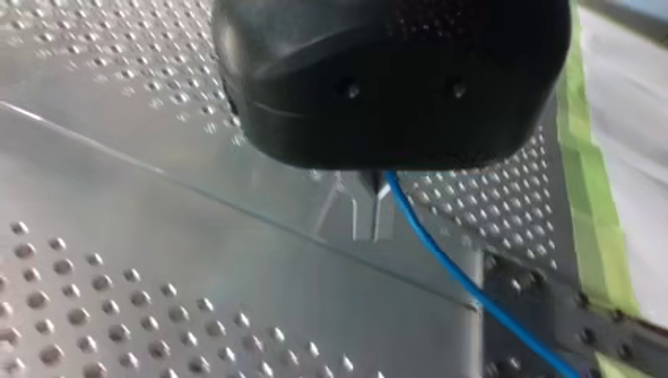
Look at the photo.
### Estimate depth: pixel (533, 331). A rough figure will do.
314 millimetres.

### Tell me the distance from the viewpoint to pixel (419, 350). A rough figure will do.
279 millimetres.

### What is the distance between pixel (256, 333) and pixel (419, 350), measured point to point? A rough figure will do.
96 millimetres.

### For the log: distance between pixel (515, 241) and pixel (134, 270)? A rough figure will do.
269 millimetres.

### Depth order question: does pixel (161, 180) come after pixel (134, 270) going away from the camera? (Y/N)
Y.

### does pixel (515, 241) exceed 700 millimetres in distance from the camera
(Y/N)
N.

